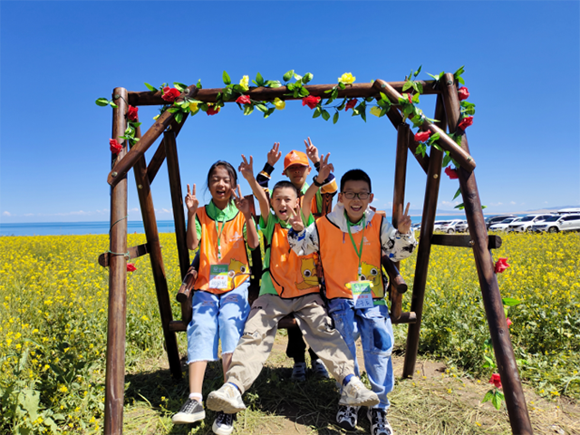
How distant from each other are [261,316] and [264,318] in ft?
0.09

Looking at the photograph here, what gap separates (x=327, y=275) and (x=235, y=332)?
0.89m

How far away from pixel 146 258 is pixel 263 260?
551cm

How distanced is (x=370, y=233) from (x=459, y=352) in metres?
1.80

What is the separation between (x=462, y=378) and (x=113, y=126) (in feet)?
12.7

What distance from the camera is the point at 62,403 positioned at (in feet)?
7.60

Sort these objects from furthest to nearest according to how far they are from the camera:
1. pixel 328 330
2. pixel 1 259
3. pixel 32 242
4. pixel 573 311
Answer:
1. pixel 32 242
2. pixel 1 259
3. pixel 573 311
4. pixel 328 330

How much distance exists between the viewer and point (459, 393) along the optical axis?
9.55 feet

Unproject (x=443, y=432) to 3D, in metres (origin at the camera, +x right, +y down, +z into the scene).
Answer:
(1.14, 1.59, 2.44)

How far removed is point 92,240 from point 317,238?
43.7ft

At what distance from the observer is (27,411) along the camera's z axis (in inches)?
83.0

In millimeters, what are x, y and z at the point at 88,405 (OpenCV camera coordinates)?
(-1524, 1421, 2486)

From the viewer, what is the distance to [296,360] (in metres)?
3.29

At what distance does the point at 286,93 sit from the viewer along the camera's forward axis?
2.84m

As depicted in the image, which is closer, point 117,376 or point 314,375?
point 117,376

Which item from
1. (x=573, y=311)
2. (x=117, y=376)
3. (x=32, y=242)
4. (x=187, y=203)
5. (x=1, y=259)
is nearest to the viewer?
(x=117, y=376)

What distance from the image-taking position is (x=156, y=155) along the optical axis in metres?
3.10

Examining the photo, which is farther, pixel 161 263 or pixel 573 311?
pixel 573 311

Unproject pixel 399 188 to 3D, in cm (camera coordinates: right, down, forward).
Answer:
(96, -26, 289)

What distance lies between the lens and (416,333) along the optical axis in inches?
124

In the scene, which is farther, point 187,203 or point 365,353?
point 187,203

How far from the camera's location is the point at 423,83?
9.02ft

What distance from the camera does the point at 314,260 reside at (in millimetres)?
2949
